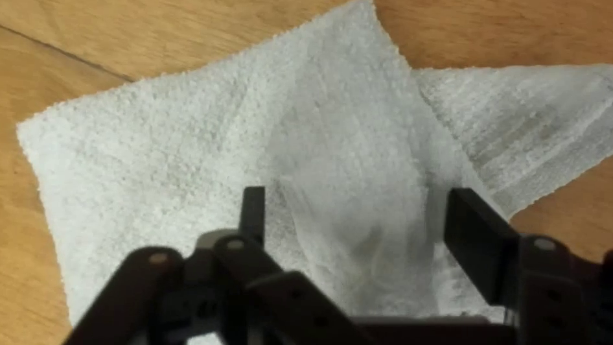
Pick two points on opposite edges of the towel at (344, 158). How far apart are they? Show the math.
Physical size ≈ 21.2 cm
Edge pixels: (30, 163), (607, 155)
Size in the image = √((607 − 30)² + (163 − 155)²) = 577 px
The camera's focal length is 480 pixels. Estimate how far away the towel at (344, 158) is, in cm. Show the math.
Depth = focal length × physical size ÷ size in the image = 480 × 21.2 ÷ 577 = 17.6 cm
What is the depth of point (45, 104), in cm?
21.5
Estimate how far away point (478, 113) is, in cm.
16.8
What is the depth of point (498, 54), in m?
0.18
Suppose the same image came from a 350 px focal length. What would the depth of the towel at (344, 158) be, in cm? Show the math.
Depth = focal length × physical size ÷ size in the image = 350 × 21.2 ÷ 577 = 12.9 cm
